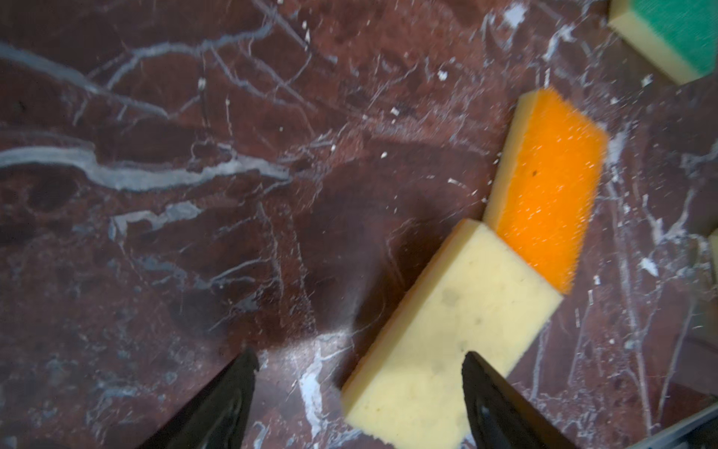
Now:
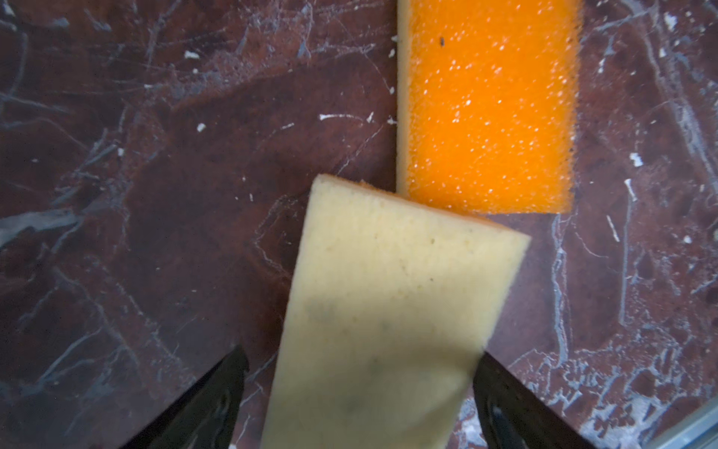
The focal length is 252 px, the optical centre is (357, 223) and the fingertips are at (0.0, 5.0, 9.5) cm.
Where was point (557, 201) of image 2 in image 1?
[564, 285]
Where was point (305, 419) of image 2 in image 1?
[410, 368]
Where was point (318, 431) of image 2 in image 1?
[413, 380]
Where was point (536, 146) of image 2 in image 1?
[562, 249]
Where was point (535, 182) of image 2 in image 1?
[557, 269]
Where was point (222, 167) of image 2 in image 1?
[386, 184]
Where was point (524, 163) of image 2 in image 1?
[554, 256]
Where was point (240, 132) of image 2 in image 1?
[404, 168]
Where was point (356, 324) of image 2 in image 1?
[464, 314]
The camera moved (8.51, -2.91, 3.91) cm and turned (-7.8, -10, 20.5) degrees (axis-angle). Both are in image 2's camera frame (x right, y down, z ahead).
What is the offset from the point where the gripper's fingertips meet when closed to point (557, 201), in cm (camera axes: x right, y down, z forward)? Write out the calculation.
Match in image 1: (564, 285)
Lens distortion: small
Without the rotation = (564, 285) rotated by (7.8, 10, -20.5) degrees = (654, 160)
Disparity in x = 654 - 557 = 97 px
Pixels from centre = 654 - 357 = 297 px
Depth = (focal length · move right - pixels from centre · move ahead) / disparity = (252 · 8.51 - 297 · 3.91) / 97 = (2144.52 - 1161.27) / 97 = 983.25 / 97 = 10.1 cm
Right of the camera = (x - centre x) · depth / focal length = (557 - 357) · 10.1 / 252 = 8.0 cm
Down from the camera = (y - centre y) · depth / focal length = (201 - 223) · 10.1 / 252 = -0.9 cm
Offset = (right, down, depth) - fingertips = (8.0, -0.9, 10.1) - (0.0, 5.0, 9.5) = (8.0, -5.9, 0.6) cm
Between the fingers? no
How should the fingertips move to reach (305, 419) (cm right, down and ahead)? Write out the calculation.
Match in image 1: (410, 368)
Lens distortion: small
Without the rotation = (410, 368) rotated by (7.8, 10, -20.5) degrees = (495, 299)
Disparity in x = 495 - 305 = 190 px
Pixels from centre = 495 - 357 = 138 px
Depth = (focal length · move right - pixels from centre · move ahead) / disparity = (252 · 8.51 - 138 · 3.91) / 190 = (2144.52 - 539.58) / 190 = 1604.94 / 190 = 8.4 cm
Right of the camera ≈ -1.7 cm
Down from the camera ≈ 6.1 cm
Offset = (right, down, depth) - fingertips = (-1.7, 6.1, 8.4) - (0.0, 5.0, 9.5) = (-1.7, 1.1, -1.1) cm
Between the fingers? yes
